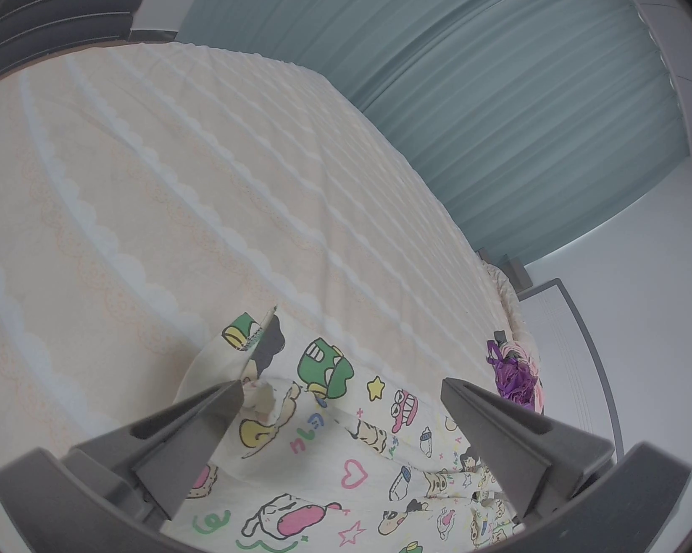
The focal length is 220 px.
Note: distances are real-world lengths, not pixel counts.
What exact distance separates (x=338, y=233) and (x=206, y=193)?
0.527 ft

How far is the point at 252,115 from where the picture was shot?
0.271 meters

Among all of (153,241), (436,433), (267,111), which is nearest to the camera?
(153,241)

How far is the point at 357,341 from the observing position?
0.677ft

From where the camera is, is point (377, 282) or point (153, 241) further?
point (377, 282)

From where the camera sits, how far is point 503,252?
158.6 cm

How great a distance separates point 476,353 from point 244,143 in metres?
0.600

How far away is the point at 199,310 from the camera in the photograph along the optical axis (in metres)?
0.124

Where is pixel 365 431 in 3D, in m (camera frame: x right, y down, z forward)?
(0.016, 0.120, 0.147)

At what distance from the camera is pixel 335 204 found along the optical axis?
30.7cm

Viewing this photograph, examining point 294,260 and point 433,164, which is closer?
point 294,260

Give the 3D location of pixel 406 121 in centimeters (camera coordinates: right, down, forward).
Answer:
(36.5, -92.4, 111.2)

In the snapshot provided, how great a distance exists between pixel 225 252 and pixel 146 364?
98 millimetres

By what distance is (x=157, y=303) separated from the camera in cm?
10.6

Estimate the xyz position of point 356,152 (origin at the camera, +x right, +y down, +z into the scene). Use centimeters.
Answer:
(2.6, -31.0, 50.0)

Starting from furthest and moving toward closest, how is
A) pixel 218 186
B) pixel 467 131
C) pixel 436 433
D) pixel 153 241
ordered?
pixel 467 131, pixel 436 433, pixel 218 186, pixel 153 241

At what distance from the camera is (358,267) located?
0.271 m

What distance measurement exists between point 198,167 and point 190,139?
0.046m

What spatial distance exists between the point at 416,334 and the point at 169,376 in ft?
0.941

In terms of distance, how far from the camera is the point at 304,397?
128mm

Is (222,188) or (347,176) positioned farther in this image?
(347,176)

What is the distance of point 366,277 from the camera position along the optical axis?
0.900ft

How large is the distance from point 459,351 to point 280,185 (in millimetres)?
420
